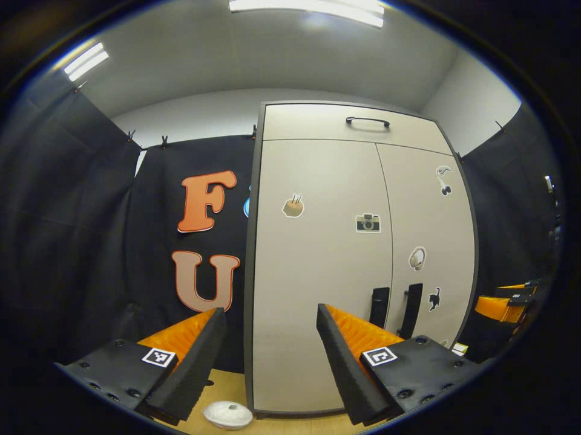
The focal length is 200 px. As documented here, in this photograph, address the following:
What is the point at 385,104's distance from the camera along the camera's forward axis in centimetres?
170.2

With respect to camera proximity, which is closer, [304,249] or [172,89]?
[304,249]

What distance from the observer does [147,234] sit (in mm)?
714

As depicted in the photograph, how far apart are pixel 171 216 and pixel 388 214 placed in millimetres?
852

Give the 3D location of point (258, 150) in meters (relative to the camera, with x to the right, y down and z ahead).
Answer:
(-0.067, -0.168, 0.401)

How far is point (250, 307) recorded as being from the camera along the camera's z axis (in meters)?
0.31

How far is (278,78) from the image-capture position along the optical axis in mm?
1625

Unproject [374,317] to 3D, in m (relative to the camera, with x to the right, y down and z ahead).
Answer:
(0.147, 0.188, 0.264)

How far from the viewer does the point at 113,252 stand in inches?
22.58

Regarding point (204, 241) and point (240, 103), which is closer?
point (204, 241)

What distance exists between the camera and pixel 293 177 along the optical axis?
376 millimetres

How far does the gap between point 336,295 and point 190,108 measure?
7.518ft

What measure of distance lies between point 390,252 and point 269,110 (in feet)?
1.57

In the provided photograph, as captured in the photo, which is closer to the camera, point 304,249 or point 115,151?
point 304,249

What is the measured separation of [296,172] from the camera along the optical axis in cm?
38.0

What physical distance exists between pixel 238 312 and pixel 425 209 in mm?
770

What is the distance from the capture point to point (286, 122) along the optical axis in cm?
42.6
